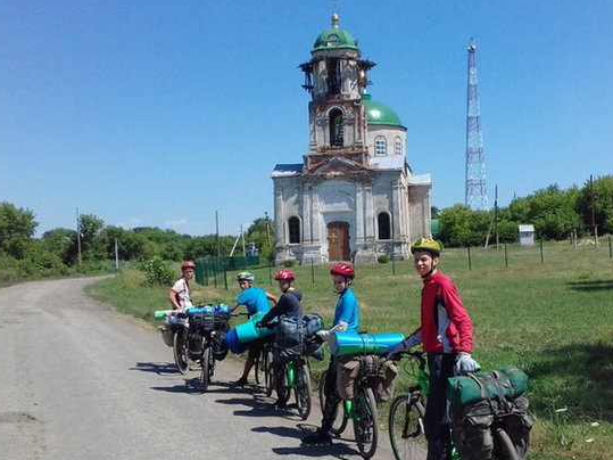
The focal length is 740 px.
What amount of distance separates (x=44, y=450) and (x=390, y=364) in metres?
3.54

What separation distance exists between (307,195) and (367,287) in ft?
80.2

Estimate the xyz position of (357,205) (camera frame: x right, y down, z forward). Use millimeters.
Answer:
(3806, -1817, 54784)

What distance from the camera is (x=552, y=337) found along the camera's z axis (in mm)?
13077

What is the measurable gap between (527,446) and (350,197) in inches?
1985

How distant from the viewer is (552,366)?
1032 centimetres

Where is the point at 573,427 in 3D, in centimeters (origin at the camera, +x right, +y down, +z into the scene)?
(260, 192, 706)

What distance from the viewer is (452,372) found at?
18.1 feet

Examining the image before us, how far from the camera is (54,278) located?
211 feet

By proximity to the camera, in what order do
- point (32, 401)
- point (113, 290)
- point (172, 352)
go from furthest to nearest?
point (113, 290), point (172, 352), point (32, 401)

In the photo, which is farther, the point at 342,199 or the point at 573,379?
the point at 342,199

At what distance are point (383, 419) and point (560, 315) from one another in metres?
9.40

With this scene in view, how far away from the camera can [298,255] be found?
55353 mm

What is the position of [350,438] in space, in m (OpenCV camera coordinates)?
(0.46, 2.18, 7.72)

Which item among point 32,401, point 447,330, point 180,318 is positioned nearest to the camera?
point 447,330

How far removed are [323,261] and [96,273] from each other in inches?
1081

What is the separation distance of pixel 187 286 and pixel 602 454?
8.12 meters

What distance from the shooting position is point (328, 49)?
56281 millimetres

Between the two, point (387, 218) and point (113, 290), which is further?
point (387, 218)

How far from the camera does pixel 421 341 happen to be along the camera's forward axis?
594 centimetres

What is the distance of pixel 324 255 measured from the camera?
181 feet

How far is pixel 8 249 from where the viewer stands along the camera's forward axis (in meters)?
77.0
